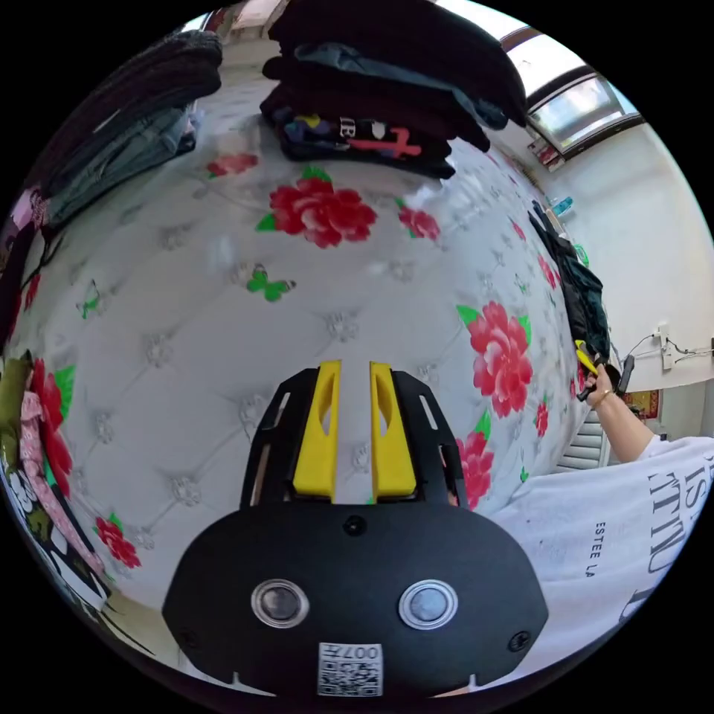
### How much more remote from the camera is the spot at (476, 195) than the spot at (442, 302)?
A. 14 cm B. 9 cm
A. 14 cm

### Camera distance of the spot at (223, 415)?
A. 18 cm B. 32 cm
A. 18 cm

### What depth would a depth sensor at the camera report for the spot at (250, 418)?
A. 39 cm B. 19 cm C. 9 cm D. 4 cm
B. 19 cm

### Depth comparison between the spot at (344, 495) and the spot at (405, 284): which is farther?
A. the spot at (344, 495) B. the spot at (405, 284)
B. the spot at (405, 284)

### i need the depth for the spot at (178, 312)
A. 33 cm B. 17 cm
B. 17 cm

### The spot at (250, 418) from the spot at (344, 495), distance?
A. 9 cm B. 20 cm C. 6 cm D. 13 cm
D. 13 cm

